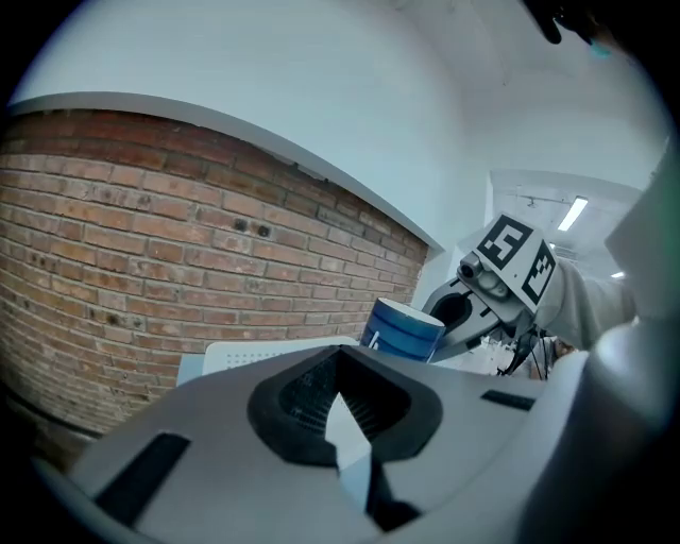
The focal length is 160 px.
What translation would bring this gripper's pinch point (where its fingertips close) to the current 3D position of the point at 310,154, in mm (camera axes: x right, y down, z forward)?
(-80, -348, 251)

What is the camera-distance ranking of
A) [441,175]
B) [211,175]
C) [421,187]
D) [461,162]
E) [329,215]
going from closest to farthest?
1. [211,175]
2. [329,215]
3. [421,187]
4. [441,175]
5. [461,162]

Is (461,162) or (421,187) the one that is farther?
(461,162)

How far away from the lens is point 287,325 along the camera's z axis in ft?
1.90

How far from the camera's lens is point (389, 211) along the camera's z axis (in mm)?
639

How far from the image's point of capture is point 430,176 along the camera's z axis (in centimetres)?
68.8

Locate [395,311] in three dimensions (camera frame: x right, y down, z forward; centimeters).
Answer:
(4.7, 3.6, 12.5)

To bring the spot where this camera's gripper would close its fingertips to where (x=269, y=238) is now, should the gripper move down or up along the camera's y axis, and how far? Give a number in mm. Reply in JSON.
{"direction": "up", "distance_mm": 147}

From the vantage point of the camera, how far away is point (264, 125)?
268 mm

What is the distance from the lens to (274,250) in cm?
49.3

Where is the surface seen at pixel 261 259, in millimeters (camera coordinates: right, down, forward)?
(-242, -27, 475)

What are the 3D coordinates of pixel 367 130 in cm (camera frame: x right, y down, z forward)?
(9.1, -44.7, 41.9)

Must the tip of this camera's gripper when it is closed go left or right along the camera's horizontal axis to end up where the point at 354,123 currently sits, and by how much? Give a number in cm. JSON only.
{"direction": "right", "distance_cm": 3.9}

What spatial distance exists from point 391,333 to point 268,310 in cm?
50.1

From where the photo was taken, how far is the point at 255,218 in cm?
43.6

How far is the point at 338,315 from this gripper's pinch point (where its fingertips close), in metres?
0.63

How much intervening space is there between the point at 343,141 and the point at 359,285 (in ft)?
1.90

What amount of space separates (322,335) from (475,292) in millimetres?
644

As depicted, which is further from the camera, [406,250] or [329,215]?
[406,250]

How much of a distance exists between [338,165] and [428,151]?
0.60m

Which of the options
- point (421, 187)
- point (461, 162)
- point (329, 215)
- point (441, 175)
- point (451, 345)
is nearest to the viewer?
point (451, 345)

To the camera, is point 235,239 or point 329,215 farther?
point 329,215

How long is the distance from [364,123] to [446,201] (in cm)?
73.7

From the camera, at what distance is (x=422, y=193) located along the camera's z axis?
66.5cm

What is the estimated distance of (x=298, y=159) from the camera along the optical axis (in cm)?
40.0

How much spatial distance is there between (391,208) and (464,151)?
121.7 cm

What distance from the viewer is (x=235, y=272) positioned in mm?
436
